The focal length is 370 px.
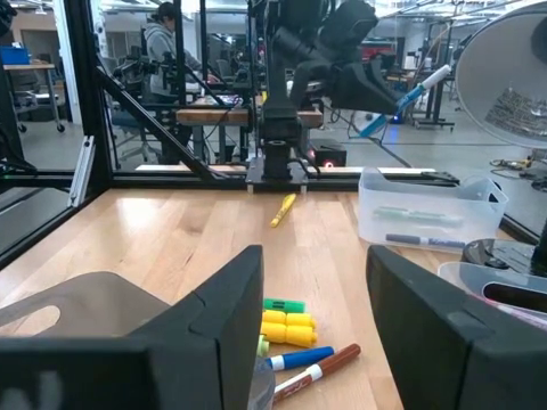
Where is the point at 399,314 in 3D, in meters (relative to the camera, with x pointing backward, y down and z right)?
(-0.082, 0.024, 0.028)

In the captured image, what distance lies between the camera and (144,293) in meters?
0.32

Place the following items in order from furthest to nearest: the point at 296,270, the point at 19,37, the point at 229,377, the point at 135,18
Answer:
the point at 19,37 → the point at 135,18 → the point at 296,270 → the point at 229,377

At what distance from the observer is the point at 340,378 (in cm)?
31.6

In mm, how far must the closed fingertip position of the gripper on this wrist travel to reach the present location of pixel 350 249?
449

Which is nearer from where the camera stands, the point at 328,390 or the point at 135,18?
the point at 328,390

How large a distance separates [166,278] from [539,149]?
443 millimetres

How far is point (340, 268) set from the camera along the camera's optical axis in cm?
49.6

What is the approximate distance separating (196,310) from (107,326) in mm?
310

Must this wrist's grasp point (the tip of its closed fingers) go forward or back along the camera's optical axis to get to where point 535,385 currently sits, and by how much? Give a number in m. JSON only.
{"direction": "back", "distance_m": 0.065}

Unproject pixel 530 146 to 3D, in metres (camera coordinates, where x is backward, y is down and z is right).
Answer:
(-0.365, -0.058, 0.256)

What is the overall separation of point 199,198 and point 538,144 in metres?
0.58

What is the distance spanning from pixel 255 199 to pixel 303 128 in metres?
0.17

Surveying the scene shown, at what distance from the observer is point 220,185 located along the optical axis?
0.84m

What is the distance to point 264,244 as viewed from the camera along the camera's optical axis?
568 mm

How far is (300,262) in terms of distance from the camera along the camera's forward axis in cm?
51.1

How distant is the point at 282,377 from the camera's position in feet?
1.03

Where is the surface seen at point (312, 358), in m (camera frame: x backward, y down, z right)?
(-0.327, 0.136, 0.035)

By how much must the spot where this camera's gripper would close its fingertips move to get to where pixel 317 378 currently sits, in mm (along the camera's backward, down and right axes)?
(-201, 127, 26)

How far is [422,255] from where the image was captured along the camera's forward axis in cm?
53.6

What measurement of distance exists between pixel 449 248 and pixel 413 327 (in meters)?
0.53

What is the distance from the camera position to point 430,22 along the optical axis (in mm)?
3872

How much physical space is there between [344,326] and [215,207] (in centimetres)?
40.0

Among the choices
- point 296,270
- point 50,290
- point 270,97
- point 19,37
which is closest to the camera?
point 50,290

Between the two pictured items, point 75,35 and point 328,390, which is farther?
point 75,35

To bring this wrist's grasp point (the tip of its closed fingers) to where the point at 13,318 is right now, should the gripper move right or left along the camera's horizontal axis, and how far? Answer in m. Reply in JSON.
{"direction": "left", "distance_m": 0.209}
